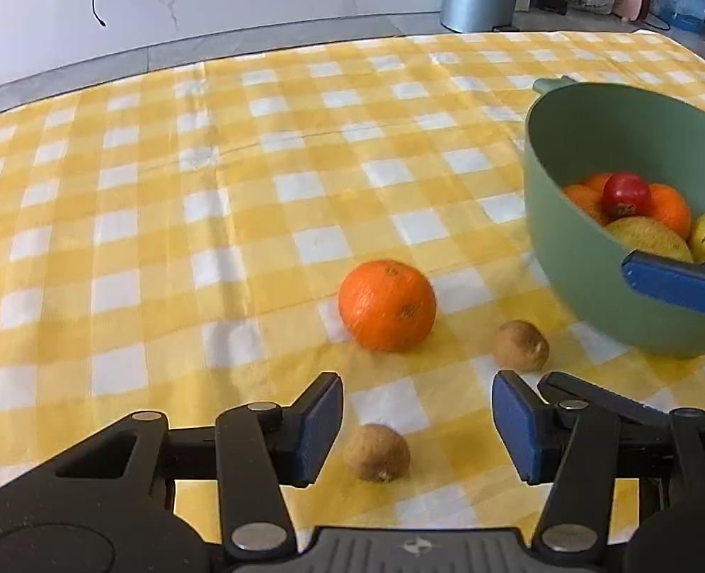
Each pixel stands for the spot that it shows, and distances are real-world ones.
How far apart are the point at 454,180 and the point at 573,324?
0.443 ft

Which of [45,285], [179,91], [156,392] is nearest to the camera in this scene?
[156,392]

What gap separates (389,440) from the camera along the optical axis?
0.206 metres

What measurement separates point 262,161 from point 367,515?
25.0 cm

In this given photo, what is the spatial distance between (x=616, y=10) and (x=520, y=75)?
1.948 meters

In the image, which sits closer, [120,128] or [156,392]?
[156,392]

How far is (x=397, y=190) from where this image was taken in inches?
13.60

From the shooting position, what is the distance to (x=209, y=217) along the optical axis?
0.323 meters

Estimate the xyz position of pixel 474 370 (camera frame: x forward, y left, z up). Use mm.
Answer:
(253, -59, -41)

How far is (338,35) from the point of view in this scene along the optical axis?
150.7 cm

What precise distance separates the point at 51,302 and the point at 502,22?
1.666 m

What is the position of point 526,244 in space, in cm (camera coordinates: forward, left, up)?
(31.3, -10.7, 2.5)

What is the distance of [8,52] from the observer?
1248mm

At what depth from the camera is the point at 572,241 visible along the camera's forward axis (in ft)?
0.742

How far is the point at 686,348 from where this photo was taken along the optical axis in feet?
0.751

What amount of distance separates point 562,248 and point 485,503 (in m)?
0.124

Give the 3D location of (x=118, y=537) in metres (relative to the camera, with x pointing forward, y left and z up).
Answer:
(0.061, 0.032, -0.034)

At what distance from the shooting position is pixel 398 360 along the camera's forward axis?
25.6 centimetres

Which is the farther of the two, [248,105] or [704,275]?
[248,105]

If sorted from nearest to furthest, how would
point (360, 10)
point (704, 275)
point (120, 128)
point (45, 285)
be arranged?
point (704, 275), point (45, 285), point (120, 128), point (360, 10)

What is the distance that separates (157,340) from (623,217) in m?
0.256

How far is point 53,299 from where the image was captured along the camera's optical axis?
0.275m
